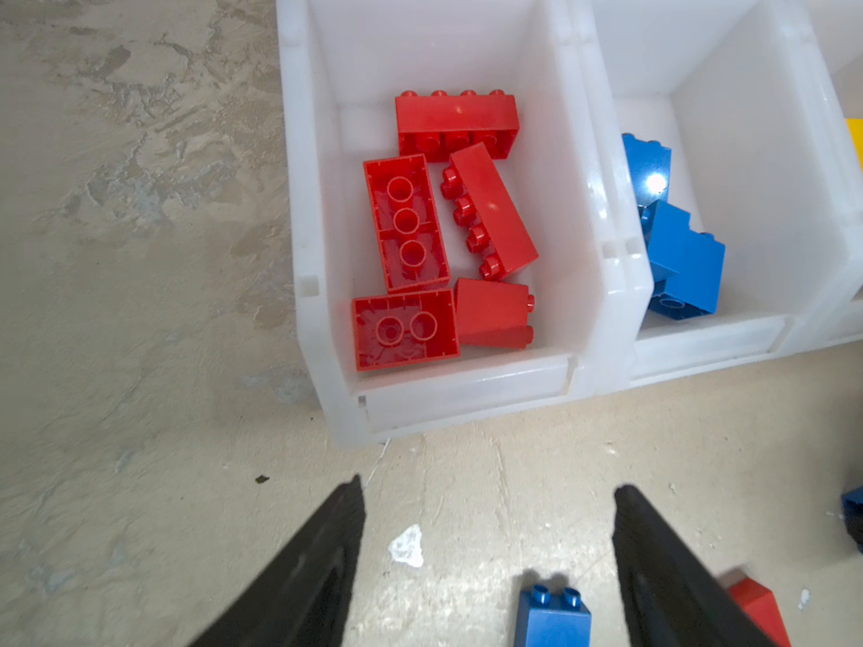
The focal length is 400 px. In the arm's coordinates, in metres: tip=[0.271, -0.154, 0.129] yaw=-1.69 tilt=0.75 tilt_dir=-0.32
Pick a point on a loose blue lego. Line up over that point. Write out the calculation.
Loose blue lego: at (552, 618)
Going straight down, the gripper lands at: (444, 451)
Error right in the image: about 0.050 m
Error up in the image: about -0.067 m
Image right, in the arm's axes = (cos(yaw), sin(yaw)) = (cos(-1.69), sin(-1.69)) = (-0.119, -0.993)
Image up, in the arm's axes = (-sin(yaw), cos(yaw)) = (0.993, -0.119)
Move = error right * image right + error up * image up = 0.050 * (-0.119, -0.993) + (-0.067) * (0.993, -0.119) = (-0.072, -0.042) m
Goal = tip + move = (0.271, -0.154) + (-0.072, -0.042) = (0.199, -0.196) m
Length of the move = sqrt((-0.072)^2 + (-0.042)^2) = 0.083 m
Already lined up (within 0.02 m)? 0.083 >= 0.02, so no
